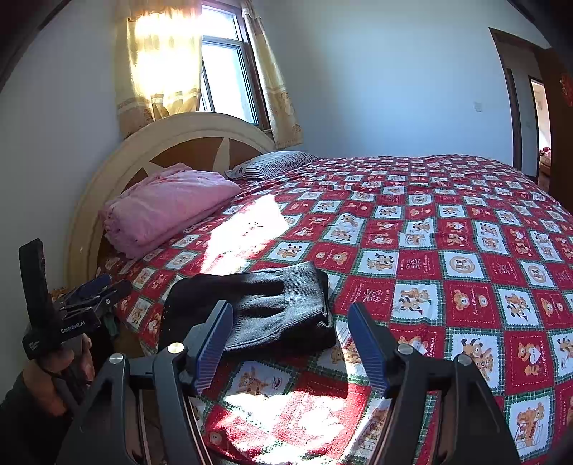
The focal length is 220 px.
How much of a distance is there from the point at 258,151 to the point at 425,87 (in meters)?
1.69

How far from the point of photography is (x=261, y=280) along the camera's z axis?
328 millimetres

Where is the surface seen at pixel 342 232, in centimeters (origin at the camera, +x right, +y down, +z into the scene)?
(13.2, -2.6, 52.6)

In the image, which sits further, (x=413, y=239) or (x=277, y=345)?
(x=413, y=239)

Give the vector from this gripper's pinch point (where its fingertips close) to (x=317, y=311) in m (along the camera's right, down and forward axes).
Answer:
(0.033, 0.043, 0.119)

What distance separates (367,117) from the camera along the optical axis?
1660 millimetres

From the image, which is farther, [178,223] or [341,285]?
[178,223]

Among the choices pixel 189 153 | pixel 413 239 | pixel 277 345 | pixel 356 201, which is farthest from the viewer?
pixel 189 153

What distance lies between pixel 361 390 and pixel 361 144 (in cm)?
201.4

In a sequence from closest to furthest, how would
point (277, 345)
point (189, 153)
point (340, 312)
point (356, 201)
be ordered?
point (277, 345) < point (340, 312) < point (356, 201) < point (189, 153)

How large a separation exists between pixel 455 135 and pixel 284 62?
70.10 inches

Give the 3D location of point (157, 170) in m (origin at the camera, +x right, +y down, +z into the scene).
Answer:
(-0.722, -0.404, 1.008)

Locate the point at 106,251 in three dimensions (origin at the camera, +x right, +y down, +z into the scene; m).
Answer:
(-0.876, 0.039, 0.787)

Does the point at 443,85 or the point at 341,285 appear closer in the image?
the point at 341,285

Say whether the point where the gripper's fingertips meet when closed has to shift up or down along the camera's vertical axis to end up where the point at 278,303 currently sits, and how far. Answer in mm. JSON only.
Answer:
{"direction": "down", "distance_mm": 45}

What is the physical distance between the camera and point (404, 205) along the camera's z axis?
58.9 centimetres

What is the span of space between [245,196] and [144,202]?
0.47m

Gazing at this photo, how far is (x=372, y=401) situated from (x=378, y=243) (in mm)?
339

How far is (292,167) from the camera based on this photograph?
1.47 metres

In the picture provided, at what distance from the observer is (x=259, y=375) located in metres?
0.25

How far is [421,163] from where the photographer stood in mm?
1070

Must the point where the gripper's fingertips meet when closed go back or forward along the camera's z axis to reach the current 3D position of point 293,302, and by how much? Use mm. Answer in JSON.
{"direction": "forward", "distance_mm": 157}

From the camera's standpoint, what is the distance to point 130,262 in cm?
65.4

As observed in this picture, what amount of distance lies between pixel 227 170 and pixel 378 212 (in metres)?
1.21

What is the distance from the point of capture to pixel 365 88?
1522 mm

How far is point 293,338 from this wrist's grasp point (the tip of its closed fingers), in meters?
0.14

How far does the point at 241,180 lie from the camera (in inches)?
55.23
